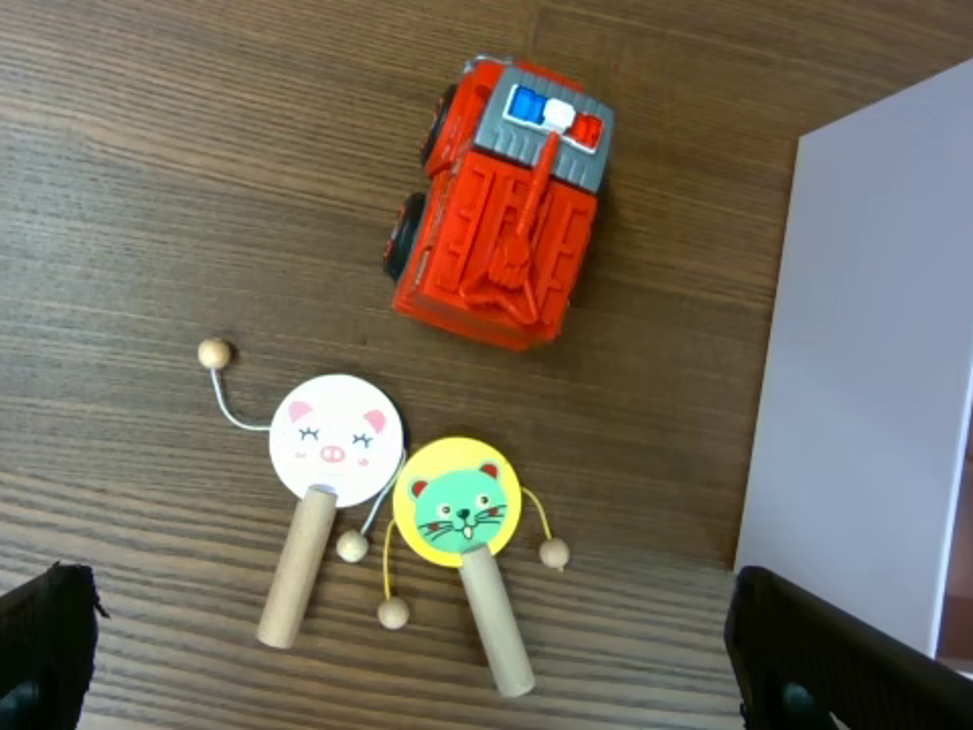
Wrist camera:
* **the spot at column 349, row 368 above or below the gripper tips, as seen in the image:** above
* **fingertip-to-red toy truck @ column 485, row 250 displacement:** right: 0.8 in / up: 0.7 in / forward: 4.8 in
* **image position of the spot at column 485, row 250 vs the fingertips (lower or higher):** higher
